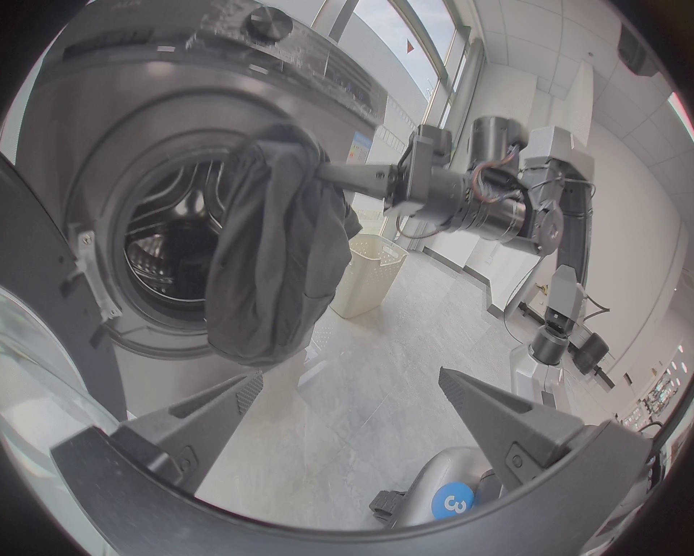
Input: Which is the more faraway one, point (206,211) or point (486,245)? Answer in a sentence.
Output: Comparing point (486,245) and point (206,211), the more distant object is point (486,245).
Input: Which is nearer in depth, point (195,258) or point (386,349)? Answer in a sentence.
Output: Point (195,258) and point (386,349) differ in depth, and the closer of them is point (195,258).
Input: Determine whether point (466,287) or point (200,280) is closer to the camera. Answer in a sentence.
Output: Measured from the camera, the closer of point (466,287) and point (200,280) is point (200,280).
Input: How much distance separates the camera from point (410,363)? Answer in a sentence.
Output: The distance between the camera and point (410,363) comes out to 78.6 centimetres.
